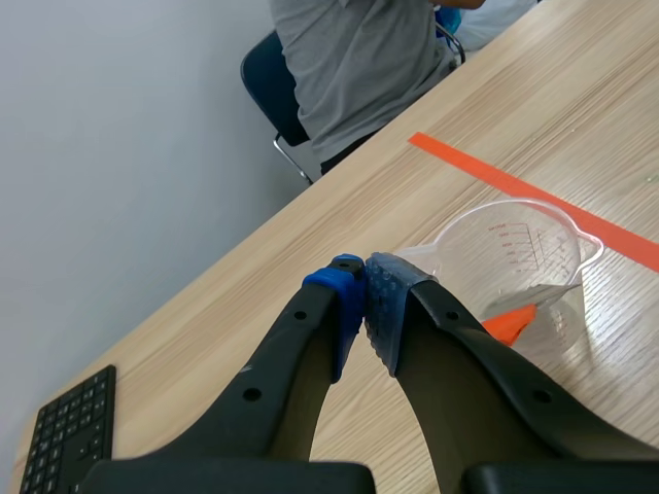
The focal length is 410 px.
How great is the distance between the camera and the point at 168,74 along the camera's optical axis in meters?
0.805

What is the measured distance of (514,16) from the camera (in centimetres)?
173.9

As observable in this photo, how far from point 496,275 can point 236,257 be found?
349mm

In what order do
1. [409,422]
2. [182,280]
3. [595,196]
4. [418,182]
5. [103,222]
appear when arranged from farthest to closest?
[182,280] > [103,222] > [418,182] > [595,196] > [409,422]

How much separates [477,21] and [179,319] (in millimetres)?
1971

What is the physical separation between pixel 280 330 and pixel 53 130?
0.736 m

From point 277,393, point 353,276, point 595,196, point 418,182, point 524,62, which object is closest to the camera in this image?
point 277,393

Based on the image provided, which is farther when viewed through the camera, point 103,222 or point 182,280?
point 182,280

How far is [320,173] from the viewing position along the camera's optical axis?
98.5 centimetres

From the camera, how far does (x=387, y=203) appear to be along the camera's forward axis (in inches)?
18.23

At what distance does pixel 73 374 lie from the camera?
2.001ft

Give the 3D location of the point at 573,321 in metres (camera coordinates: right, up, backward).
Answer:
(0.166, -0.047, -0.278)

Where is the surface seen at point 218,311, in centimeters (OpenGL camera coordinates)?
(-13.9, -6.9, -49.4)

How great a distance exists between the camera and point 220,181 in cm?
90.5

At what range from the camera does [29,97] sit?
61.3cm

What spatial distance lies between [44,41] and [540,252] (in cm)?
76.8

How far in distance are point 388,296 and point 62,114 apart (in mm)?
743

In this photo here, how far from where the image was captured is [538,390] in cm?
6.6

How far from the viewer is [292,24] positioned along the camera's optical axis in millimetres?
770

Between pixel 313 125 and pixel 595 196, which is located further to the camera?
pixel 313 125

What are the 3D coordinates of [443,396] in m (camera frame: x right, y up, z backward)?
(0.024, -0.031, -0.087)

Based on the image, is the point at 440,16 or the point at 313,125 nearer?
the point at 313,125

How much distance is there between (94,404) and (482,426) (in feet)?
1.759
